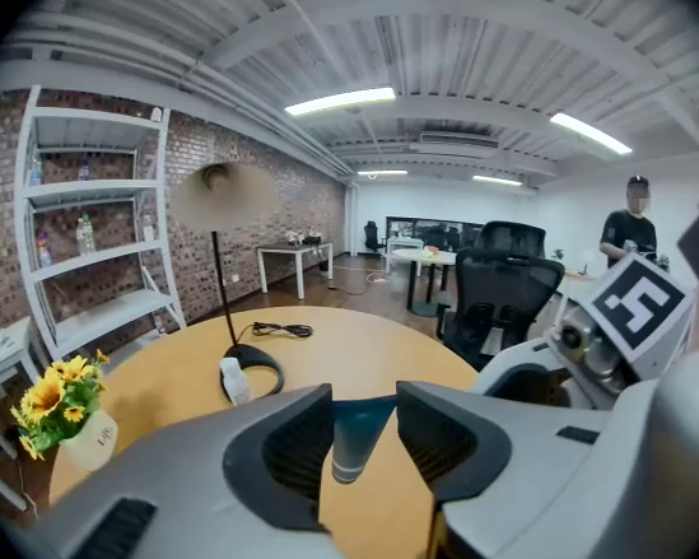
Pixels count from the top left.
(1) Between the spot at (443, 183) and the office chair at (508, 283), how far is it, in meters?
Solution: 5.166 m
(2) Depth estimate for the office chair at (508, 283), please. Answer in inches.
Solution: 28.4 in
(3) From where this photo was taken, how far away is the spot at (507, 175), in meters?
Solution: 3.895 m
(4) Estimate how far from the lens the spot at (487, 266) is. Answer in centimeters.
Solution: 75.2 cm
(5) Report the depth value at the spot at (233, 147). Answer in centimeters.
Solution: 208.6 cm
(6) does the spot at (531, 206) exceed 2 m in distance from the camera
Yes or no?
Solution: yes
